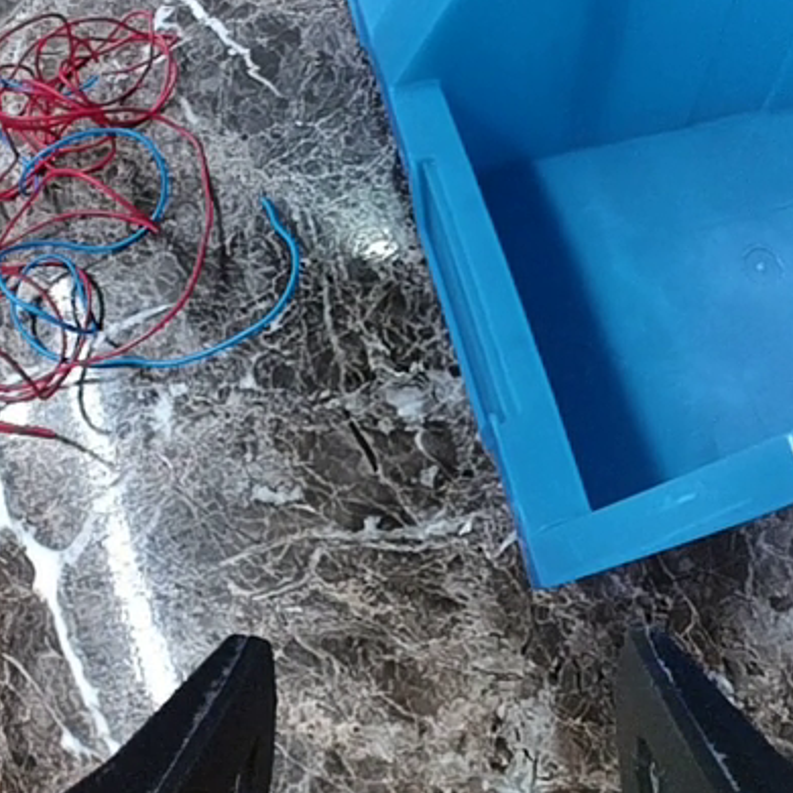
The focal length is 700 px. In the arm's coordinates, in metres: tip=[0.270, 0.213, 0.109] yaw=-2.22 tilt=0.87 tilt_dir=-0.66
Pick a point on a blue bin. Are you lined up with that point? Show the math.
Blue bin: at (753, 120)
Going straight down, the gripper lands at: (442, 642)
Error right in the image ≈ 0.124 m
Error up in the image ≈ 0.183 m
Image right, in the arm's axes = (cos(yaw), sin(yaw)) = (cos(-2.22), sin(-2.22)) = (-0.605, -0.797)
Image up, in the arm's axes = (-sin(yaw), cos(yaw)) = (0.797, -0.605)
Move = error right × image right + error up × image up = 0.124 × (-0.605, -0.797) + 0.183 × (0.797, -0.605) = (0.071, -0.210) m
Target = tip + move = (0.270, 0.213) + (0.071, -0.210) = (0.341, 0.003) m
Length of the move = √(0.071² + (-0.210)²) = 0.222 m
Lined up (within 0.02 m)? 0.222 ≥ 0.02, so no
